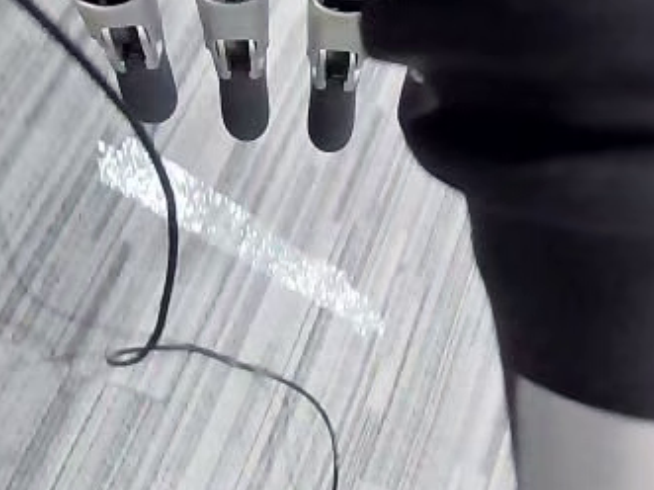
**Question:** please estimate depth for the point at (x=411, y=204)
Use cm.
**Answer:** 90.5

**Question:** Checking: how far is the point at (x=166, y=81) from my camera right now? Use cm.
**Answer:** 16.0

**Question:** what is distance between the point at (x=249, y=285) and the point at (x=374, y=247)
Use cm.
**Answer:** 21.3

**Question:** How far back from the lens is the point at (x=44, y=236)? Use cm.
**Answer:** 56.5

